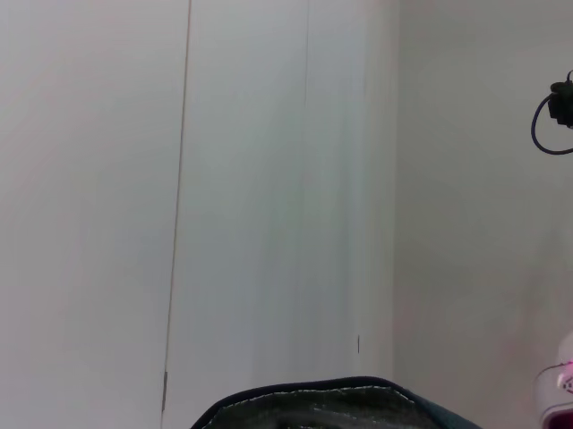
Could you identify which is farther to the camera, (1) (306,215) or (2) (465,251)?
(2) (465,251)

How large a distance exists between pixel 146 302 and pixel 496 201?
1.261 meters

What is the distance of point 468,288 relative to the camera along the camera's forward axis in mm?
1572

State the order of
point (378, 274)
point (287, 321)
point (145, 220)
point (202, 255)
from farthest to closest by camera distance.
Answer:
1. point (378, 274)
2. point (287, 321)
3. point (202, 255)
4. point (145, 220)

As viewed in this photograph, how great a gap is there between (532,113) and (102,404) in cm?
146.6

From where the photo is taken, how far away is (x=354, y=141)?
50.85 inches

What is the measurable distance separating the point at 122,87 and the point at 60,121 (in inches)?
3.73

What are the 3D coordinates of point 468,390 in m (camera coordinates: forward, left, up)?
(1.531, -0.523, -0.482)

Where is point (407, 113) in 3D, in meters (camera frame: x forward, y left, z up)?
(1.722, -0.400, 0.329)

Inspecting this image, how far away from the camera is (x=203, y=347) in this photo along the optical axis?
0.691 meters

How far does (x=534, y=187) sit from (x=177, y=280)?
1247 mm

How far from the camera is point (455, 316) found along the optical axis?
5.161 feet

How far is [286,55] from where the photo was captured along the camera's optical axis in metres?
0.939

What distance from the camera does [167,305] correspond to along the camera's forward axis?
626 millimetres

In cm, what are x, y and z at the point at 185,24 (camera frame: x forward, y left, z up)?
(66.8, 11.5, 23.5)

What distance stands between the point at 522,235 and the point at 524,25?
632 mm

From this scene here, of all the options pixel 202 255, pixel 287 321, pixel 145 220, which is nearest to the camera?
pixel 145 220

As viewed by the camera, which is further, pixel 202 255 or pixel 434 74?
pixel 434 74

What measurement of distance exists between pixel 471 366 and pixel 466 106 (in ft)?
2.507

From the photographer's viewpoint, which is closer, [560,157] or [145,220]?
[145,220]

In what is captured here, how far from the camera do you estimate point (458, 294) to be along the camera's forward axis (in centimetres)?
158.0

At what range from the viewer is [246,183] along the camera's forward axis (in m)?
0.801

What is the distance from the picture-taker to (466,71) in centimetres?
167.7
